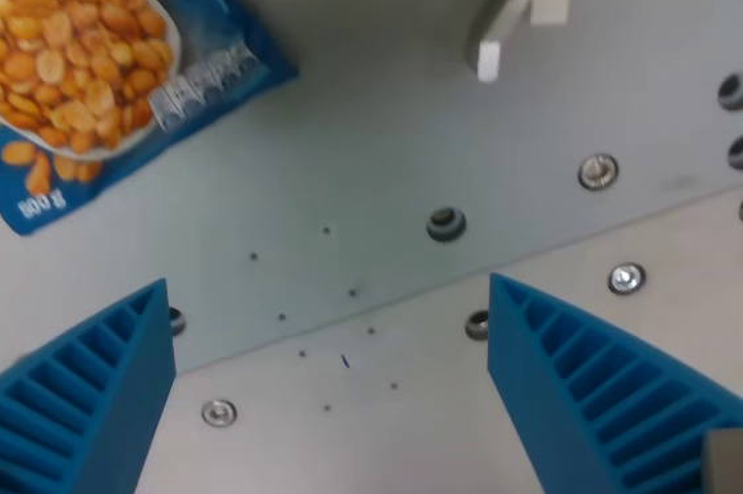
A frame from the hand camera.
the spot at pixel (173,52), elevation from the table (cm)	2.4
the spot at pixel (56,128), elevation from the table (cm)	1.9
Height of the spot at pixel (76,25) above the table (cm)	2.6
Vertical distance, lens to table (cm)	32.7
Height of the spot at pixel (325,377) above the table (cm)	0.0
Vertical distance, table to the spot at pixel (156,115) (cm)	2.5
